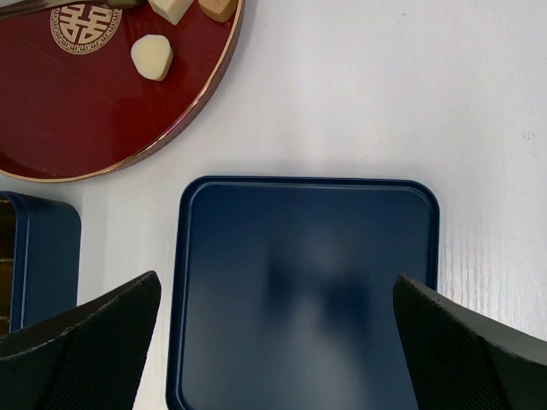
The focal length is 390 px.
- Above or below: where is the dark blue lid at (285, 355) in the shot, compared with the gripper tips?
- Below
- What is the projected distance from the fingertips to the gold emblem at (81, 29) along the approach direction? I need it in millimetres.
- About 264 millimetres
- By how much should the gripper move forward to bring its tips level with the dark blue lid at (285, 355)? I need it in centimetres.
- About 3.1 centimetres
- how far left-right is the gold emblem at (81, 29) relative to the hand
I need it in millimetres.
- 171 millimetres left
